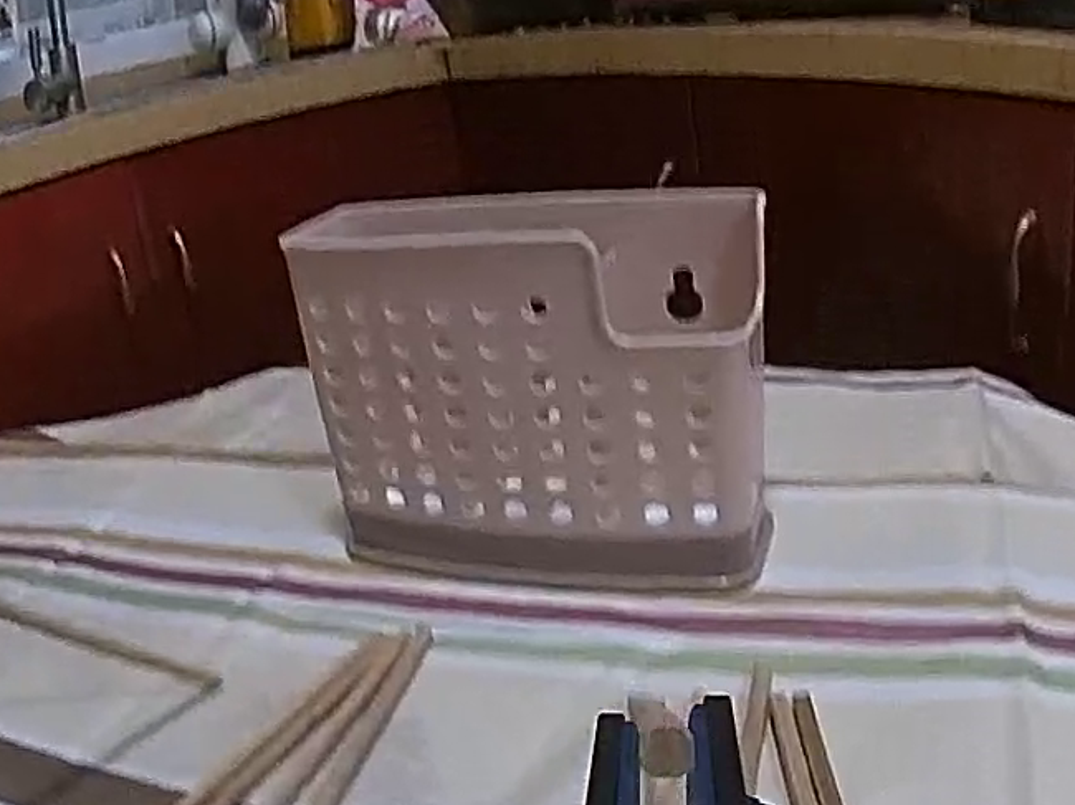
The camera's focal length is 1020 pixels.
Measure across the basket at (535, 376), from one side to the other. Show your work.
True size ≈ 15.8 cm
Opposite edges: (522, 196), (528, 579)
Size in the image = √((528 − 522)² + (579 − 196)²) = 383 px
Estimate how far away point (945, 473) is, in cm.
49.0
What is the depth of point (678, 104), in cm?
85.1
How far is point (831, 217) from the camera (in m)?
0.78
